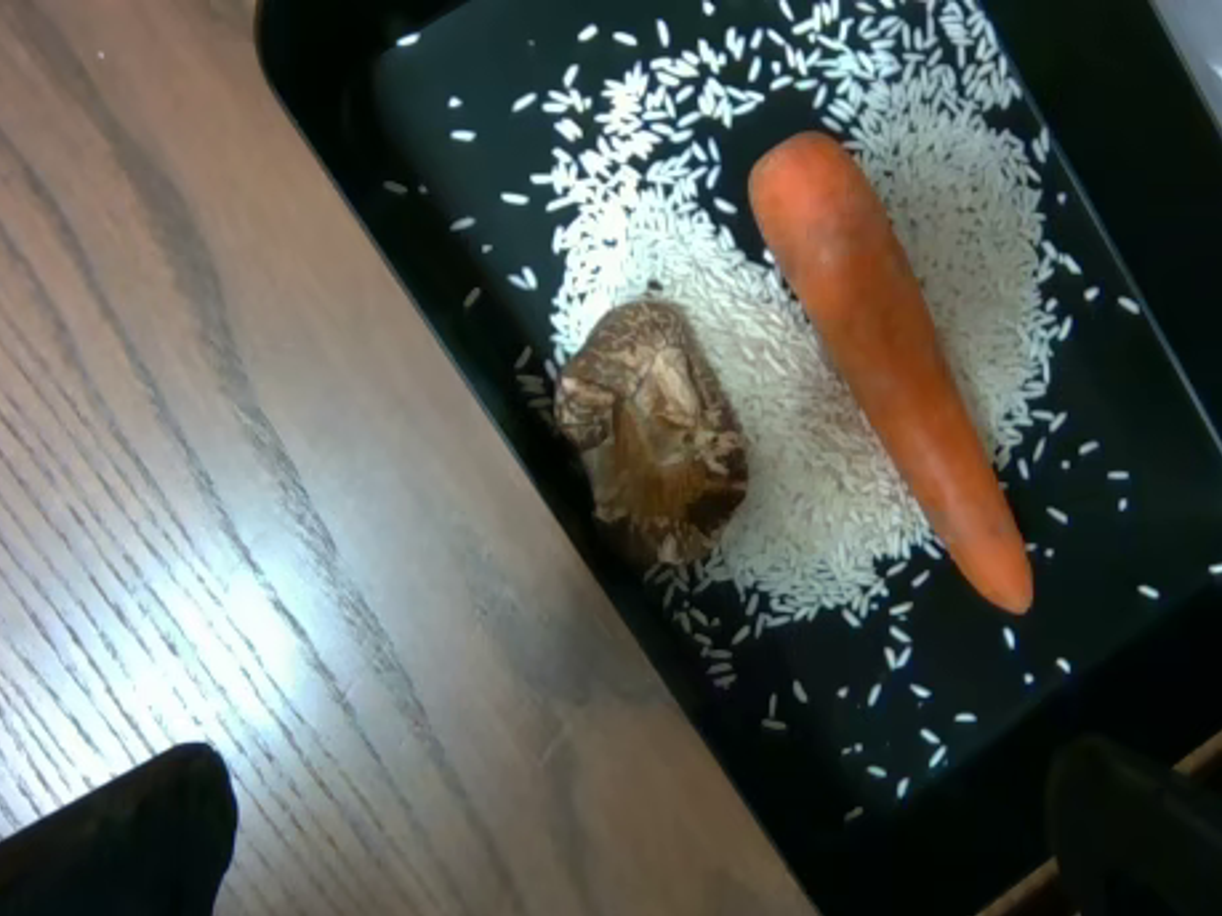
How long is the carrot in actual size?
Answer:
Approx. 13.5 cm
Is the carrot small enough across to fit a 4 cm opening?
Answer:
Yes
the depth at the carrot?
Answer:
Approx. 20.8 cm
